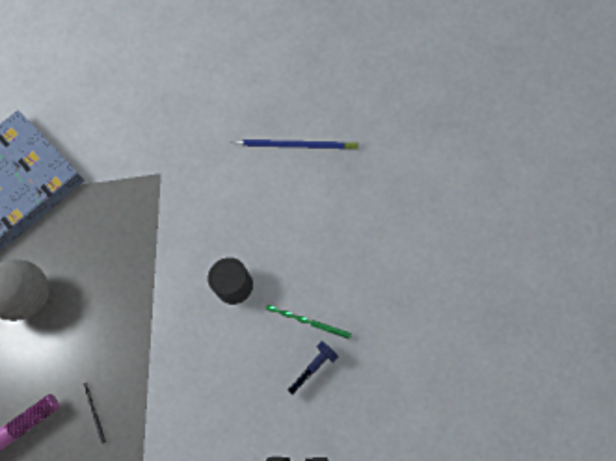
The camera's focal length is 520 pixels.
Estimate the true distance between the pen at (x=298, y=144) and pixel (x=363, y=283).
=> About 16.0 centimetres.
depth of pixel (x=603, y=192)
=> About 46.8 centimetres.
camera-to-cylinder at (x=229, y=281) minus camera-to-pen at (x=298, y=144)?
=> About -7.9 centimetres.
